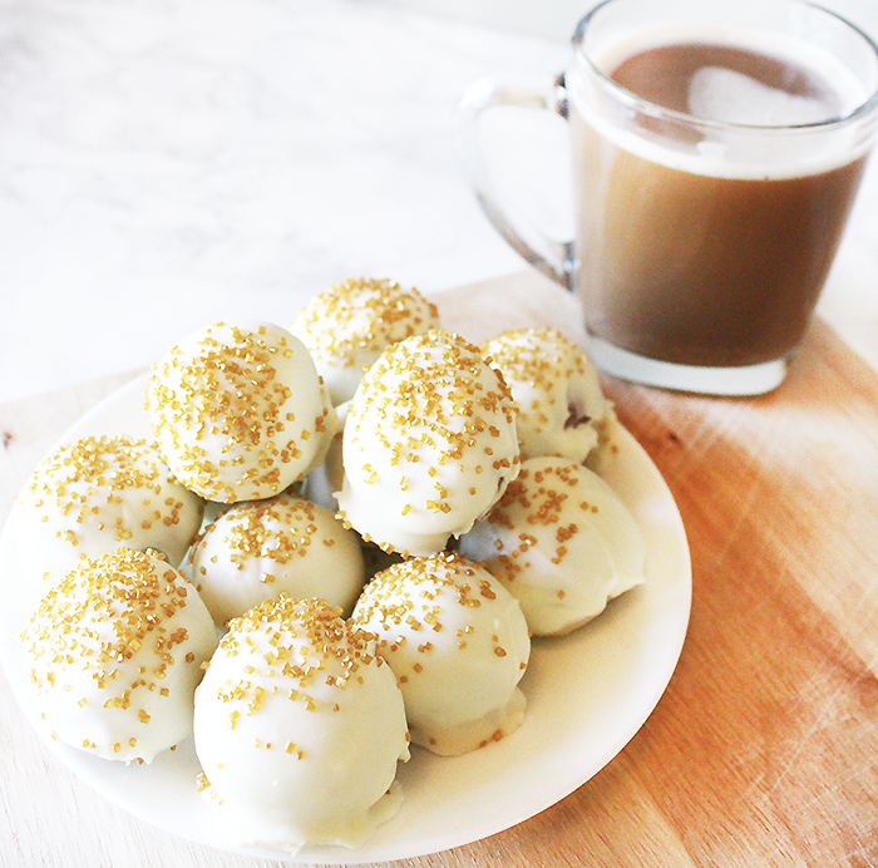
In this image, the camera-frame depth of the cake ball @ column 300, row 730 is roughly 11 inches.
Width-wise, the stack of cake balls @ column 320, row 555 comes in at 5 inches.
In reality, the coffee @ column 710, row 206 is 3 inches wide.
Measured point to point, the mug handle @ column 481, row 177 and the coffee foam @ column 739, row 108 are 3 inches apart.
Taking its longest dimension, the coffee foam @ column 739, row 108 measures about 3 inches.
